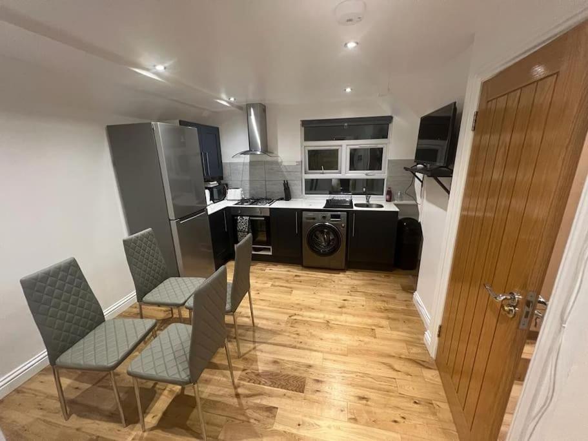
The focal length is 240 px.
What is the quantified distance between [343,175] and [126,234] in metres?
2.98

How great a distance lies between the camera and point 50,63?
5.56ft

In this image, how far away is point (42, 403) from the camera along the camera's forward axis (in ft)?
5.30

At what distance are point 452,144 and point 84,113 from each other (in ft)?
10.3

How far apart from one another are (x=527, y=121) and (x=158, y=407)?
2.54m

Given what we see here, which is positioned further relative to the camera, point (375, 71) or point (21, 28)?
point (375, 71)

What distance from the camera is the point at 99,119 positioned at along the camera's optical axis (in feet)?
7.55

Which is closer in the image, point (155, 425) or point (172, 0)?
point (172, 0)

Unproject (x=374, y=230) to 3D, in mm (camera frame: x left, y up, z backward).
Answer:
(-1059, -136, -3092)

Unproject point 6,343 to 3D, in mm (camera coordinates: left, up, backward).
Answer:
(2081, -893, -1707)

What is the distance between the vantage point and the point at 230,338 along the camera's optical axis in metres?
2.16

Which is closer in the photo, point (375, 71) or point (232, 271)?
point (375, 71)

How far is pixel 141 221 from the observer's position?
2594 mm

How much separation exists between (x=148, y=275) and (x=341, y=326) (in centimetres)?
180

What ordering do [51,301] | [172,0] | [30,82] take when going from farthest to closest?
[30,82], [51,301], [172,0]

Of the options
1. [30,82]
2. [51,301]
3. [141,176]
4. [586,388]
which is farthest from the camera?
[141,176]

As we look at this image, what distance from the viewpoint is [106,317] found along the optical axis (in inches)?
95.9

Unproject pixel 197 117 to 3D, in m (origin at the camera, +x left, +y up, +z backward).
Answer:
(1.50, 1.60, -3.64)

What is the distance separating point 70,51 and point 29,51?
0.26 meters

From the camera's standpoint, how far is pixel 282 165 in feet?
12.4

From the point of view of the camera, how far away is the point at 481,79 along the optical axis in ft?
4.28

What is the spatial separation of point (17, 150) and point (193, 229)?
1483mm

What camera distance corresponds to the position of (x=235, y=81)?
2355mm
